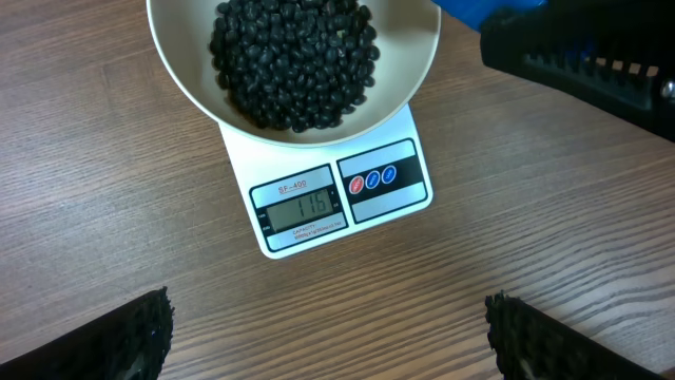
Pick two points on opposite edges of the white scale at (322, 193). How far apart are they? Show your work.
Physical span: about 15.2 cm
Opposite edges: (242, 195), (418, 137)
Span in the image = sqrt((418 - 242)^2 + (195 - 137)^2) = 185 px
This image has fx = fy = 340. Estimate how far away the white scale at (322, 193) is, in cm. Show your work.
Distance from the camera = focal length * physical span / span in the image = 340 * 15.2 / 185 = 27.9 cm
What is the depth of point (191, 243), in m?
0.28
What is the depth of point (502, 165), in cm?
32.2
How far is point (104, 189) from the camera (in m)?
0.28
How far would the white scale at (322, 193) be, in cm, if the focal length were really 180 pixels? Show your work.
Distance from the camera = focal length * physical span / span in the image = 180 * 15.2 / 185 = 14.8 cm
